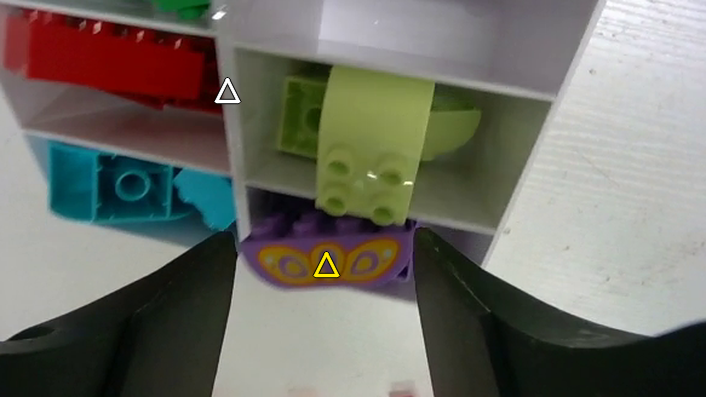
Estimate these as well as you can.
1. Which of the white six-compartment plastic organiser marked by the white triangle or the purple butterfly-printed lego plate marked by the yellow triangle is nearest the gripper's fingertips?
the purple butterfly-printed lego plate
